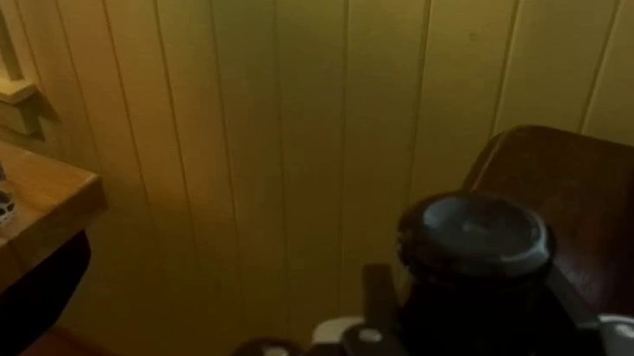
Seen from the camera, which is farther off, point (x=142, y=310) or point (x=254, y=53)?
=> point (x=142, y=310)
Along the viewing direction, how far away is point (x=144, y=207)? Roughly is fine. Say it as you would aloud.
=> ninety-seven centimetres
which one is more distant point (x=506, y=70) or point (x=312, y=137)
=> point (x=312, y=137)
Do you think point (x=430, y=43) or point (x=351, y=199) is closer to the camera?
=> point (x=430, y=43)
